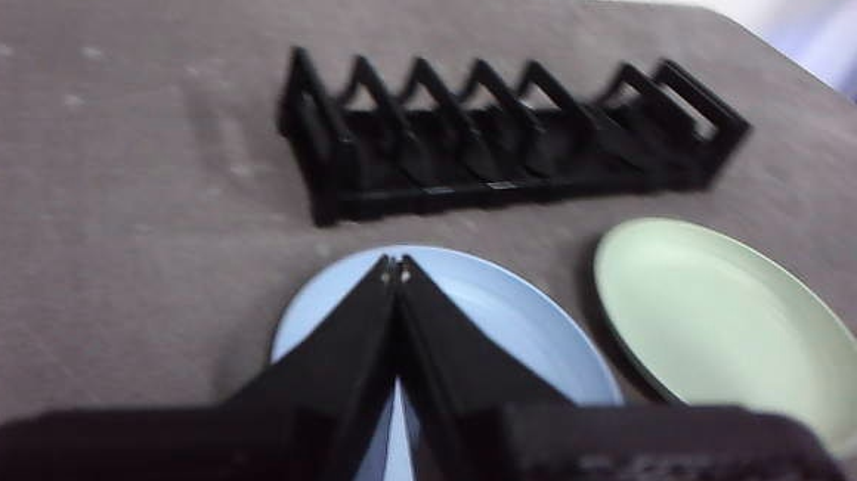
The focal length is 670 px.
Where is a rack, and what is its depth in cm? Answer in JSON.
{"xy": [504, 139], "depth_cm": 58.0}
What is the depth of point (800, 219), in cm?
64.5
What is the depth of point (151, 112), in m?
0.514
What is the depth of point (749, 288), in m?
0.537
